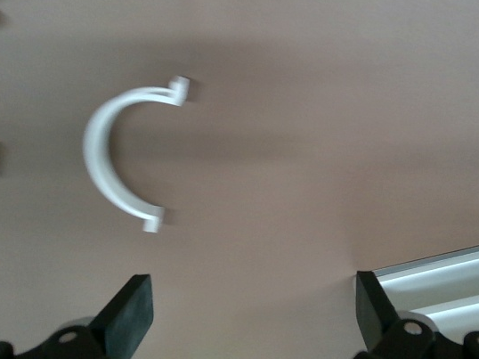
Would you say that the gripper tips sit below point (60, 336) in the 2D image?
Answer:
No.
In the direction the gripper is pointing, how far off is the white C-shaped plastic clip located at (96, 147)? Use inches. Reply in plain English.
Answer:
In the gripper's forward direction, the gap from the tips to the white C-shaped plastic clip located at (96, 147) measures 9.4 inches.
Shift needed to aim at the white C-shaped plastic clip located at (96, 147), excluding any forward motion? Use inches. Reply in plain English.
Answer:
You point straight at the white C-shaped plastic clip located at (96, 147) after moving 7.9 inches to the left and 1.7 inches up.
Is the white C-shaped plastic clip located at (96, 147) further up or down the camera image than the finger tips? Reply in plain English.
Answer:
In the camera image, the white C-shaped plastic clip located at (96, 147) appears further up.
